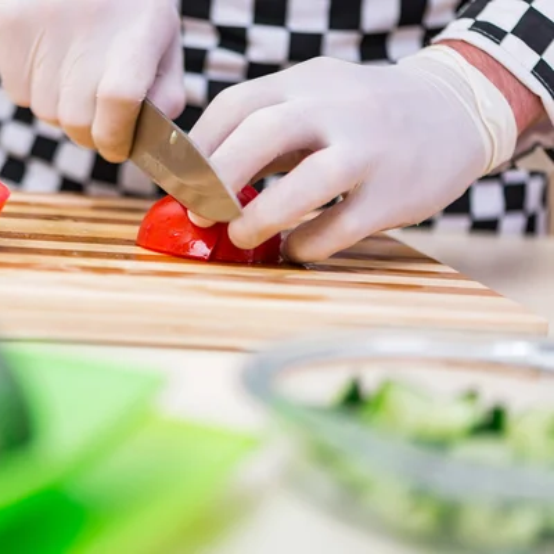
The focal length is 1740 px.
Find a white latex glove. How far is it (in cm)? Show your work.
Pixel: (355, 146)
Edges: (219, 171), (513, 115)
Apparent size = √((513 − 219)² + (171 − 115)²) = 299 px
Real size ≈ 16.4 cm
Depth = focal length × real size / apparent size = 1740 × 16.4 / 299 = 95.4 cm
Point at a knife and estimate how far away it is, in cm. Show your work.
Pixel: (180, 166)
Edges: (137, 119), (229, 220)
Apparent size = √((229 − 137)² + (220 − 119)²) = 137 px
Real size ≈ 7.3 cm
Depth = focal length × real size / apparent size = 1740 × 7.3 / 137 = 92.7 cm
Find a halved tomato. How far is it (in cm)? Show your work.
Pixel: (197, 238)
Edges: (140, 226), (279, 249)
Apparent size = √((279 − 140)² + (249 − 226)²) = 141 px
Real size ≈ 7.6 cm
Depth = focal length × real size / apparent size = 1740 × 7.6 / 141 = 93.8 cm
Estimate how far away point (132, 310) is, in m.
0.797
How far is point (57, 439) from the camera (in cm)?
56.8
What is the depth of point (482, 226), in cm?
124.7
